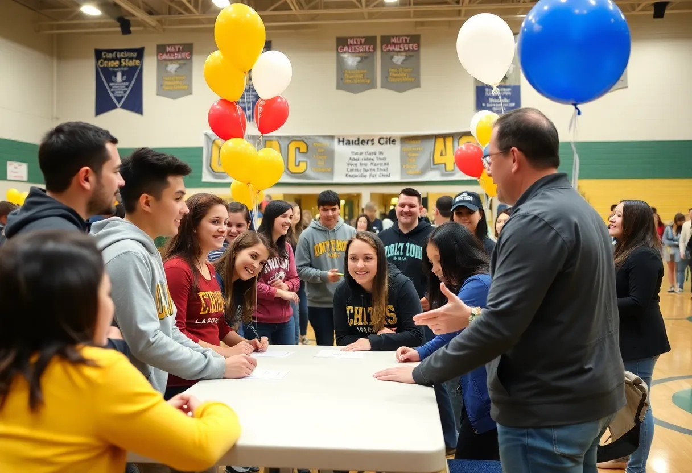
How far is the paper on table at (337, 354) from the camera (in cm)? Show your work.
Edge pixels: (317, 353), (363, 355)
Real size ≈ 19.9 cm
Size in pixels = √((363 − 317)² + (355 − 353)²) = 46 px
Focal length ≈ 500 px
Depth = focal length × real size ÷ size in pixels = 500 × 19.9 ÷ 46 = 216.3 cm
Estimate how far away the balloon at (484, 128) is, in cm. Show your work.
Edge pixels: (493, 112), (480, 145)
Real size ≈ 33.4 cm
Size in pixels = √((493 − 480)² + (145 − 112)²) = 35 px
Depth = focal length × real size ÷ size in pixels = 500 × 33.4 ÷ 35 = 477.1 cm
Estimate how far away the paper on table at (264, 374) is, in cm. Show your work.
Edge pixels: (245, 378), (288, 372)
Real size ≈ 15.4 cm
Size in pixels = √((288 − 245)² + (378 − 372)²) = 43 px
Depth = focal length × real size ÷ size in pixels = 500 × 15.4 ÷ 43 = 179.1 cm
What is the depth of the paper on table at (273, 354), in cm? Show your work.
Edge pixels: (252, 353), (293, 353)
Real size ≈ 18.0 cm
Size in pixels = 293 − 252 = 41 px
Depth = focal length × real size ÷ size in pixels = 500 × 18.0 ÷ 41 = 219.5 cm
